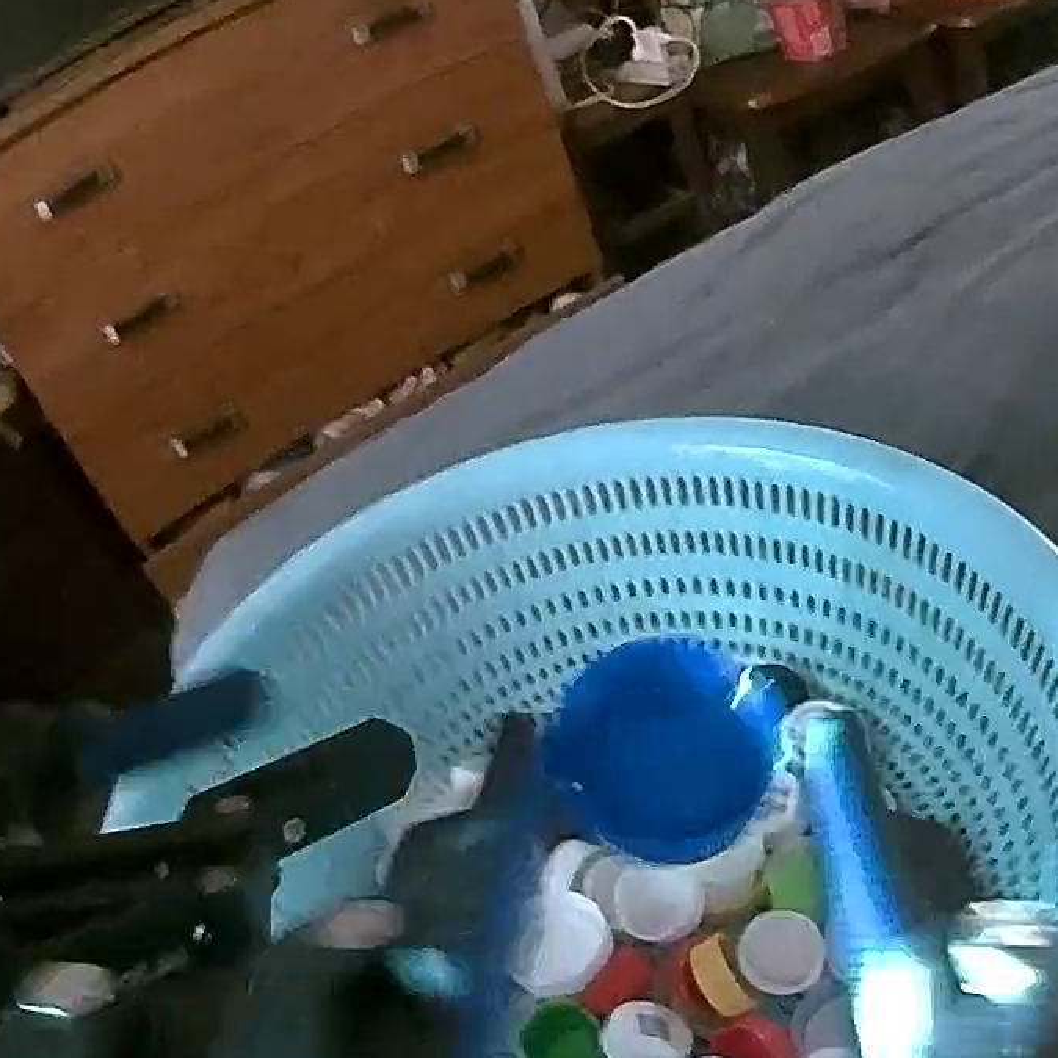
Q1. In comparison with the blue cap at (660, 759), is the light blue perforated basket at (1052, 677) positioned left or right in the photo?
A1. right

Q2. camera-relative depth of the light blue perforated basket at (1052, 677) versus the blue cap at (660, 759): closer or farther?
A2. farther

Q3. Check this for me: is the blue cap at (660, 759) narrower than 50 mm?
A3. yes

